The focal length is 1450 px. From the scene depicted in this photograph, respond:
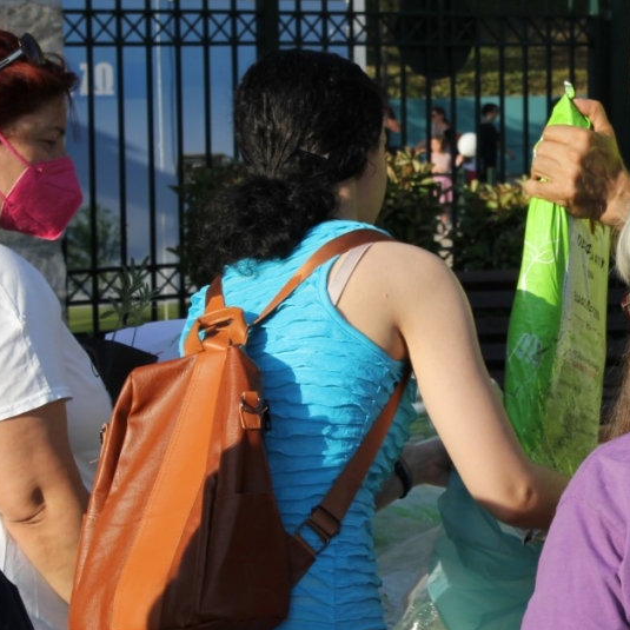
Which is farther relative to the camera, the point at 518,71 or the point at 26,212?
the point at 518,71

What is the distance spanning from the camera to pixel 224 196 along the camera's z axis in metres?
2.23

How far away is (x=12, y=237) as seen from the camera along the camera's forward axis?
534 centimetres

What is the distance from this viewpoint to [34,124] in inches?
99.9

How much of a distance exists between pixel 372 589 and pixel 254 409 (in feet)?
1.17

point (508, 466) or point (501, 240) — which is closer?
point (508, 466)

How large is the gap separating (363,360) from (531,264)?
0.58 meters

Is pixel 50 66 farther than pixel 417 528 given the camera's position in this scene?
No

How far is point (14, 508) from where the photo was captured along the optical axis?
90.0 inches

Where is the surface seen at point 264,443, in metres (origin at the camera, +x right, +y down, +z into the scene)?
(-0.07, 0.18, 2.06)

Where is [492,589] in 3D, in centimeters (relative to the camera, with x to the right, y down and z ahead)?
(32, 49, 259)

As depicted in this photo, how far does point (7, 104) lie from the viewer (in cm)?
250

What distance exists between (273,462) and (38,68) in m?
0.88

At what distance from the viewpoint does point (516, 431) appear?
250cm

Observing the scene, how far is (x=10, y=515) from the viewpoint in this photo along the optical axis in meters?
2.30

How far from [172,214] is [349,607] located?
1145 centimetres

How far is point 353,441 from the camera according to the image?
2.10m

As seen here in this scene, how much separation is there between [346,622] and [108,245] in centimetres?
1065

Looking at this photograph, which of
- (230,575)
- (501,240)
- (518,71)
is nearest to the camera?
(230,575)

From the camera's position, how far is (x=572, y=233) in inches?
102

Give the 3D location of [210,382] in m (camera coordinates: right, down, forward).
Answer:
(-0.15, 0.09, 2.04)

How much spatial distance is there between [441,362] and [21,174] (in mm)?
879

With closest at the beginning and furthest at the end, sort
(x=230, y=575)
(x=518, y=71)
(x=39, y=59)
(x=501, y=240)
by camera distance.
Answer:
1. (x=230, y=575)
2. (x=39, y=59)
3. (x=501, y=240)
4. (x=518, y=71)
